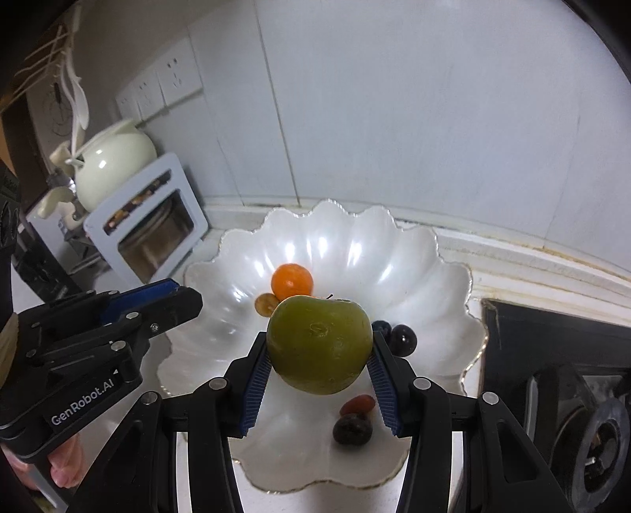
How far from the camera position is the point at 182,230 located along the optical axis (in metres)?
0.364

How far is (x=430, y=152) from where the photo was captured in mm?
209

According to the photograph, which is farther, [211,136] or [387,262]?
[211,136]

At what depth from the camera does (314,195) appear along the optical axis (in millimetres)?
310

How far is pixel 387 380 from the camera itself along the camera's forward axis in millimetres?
82

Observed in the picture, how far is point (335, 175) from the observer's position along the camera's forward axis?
0.277 m

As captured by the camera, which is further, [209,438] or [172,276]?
[172,276]

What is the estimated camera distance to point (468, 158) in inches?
7.59

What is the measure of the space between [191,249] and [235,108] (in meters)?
0.247

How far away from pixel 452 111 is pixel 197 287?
313mm

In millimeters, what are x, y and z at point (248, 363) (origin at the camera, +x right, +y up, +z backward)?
(-29, -37, -91)

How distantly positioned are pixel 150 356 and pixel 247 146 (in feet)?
1.007

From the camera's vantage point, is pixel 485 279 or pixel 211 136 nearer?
pixel 485 279

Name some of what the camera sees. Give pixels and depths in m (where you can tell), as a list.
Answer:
- white scalloped bowl (426, 268): 0.226 m
- green apple (319, 345): 0.091 m
- gas stove (583, 399)
- cream teapot (114, 161)
- jar (150, 225): 0.298 m

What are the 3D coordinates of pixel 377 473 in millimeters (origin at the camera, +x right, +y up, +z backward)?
(34, -117, -101)

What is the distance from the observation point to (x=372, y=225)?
26.7 cm

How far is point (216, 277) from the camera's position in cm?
25.3

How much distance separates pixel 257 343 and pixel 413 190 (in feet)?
0.765
